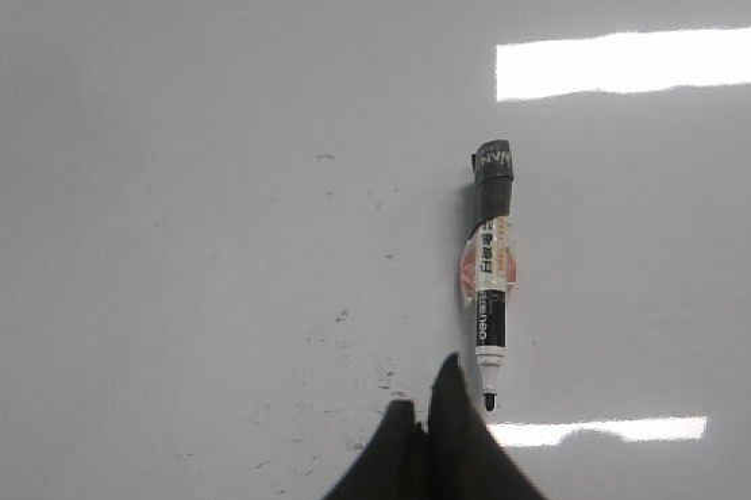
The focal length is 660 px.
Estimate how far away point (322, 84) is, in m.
0.382
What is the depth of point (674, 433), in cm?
33.2
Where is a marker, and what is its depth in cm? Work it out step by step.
Position in the image: (490, 162)
Edges: (490, 142), (493, 407)
Apparent size = √((493 - 490)² + (407 - 142)²) = 265 px
Actual size ≈ 13.4 cm
Distance = focal length × actual size / apparent size = 660 × 13.4 / 265 = 33.4 cm
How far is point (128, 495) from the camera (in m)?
0.326
